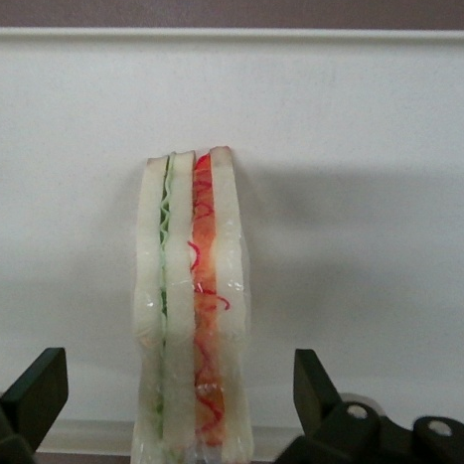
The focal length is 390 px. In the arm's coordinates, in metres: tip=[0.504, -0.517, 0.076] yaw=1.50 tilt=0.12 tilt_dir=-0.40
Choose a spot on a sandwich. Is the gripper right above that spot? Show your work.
Sandwich: pixel (191, 305)
Going straight down, the gripper lands at: (183, 354)
Gap right in the picture ≈ 0.003 m
Gap up in the picture ≈ 0.018 m
Picture right, in the arm's axes = (cos(yaw), sin(yaw)) = (cos(1.50), sin(1.50)) = (0.071, 0.997)
Picture up, in the arm's axes = (-sin(yaw), cos(yaw)) = (-0.997, 0.071)
Move = gap right × picture right + gap up × picture up = 0.003 × (0.071, 0.997) + 0.018 × (-0.997, 0.071) = (-0.018, 0.004) m
Goal = tip + move = (0.504, -0.517) + (-0.018, 0.004) = (0.486, -0.513) m
Length of the move = √((-0.018)² + 0.004²) = 0.018 m
Lined up (within 0.02 m)? 0.018 < 0.02, so yes
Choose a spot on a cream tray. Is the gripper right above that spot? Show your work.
Cream tray: pixel (369, 136)
Going straight down, the gripper lands at: (183, 354)
Gap right in the picture ≈ 0.094 m
Gap up in the picture ≈ 0.086 m
Picture right, in the arm's axes = (cos(yaw), sin(yaw)) = (cos(1.50), sin(1.50)) = (0.071, 0.997)
Picture up, in the arm's axes = (-sin(yaw), cos(yaw)) = (-0.997, 0.071)
Move = gap right × picture right + gap up × picture up = 0.094 × (0.071, 0.997) + 0.086 × (-0.997, 0.071) = (-0.079, 0.100) m
Goal = tip + move = (0.504, -0.517) + (-0.079, 0.100) = (0.425, -0.417) m
Length of the move = √((-0.079)² + 0.100²) = 0.127 m
Lined up (within 0.02 m)? 0.127 ≥ 0.02, so no
